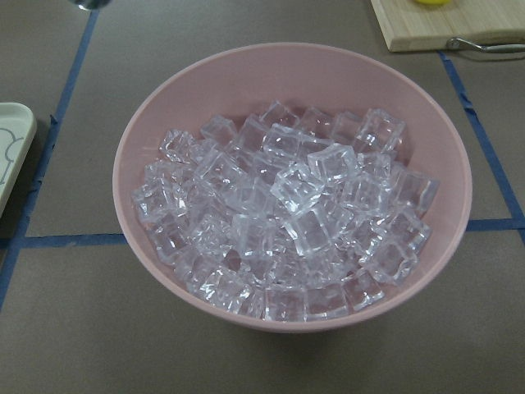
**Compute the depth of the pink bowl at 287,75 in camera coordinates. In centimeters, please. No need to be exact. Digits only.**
29

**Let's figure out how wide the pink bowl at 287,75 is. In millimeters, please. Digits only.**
197

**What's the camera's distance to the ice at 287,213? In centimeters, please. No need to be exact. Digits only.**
24

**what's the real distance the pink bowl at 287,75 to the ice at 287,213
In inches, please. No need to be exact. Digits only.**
4

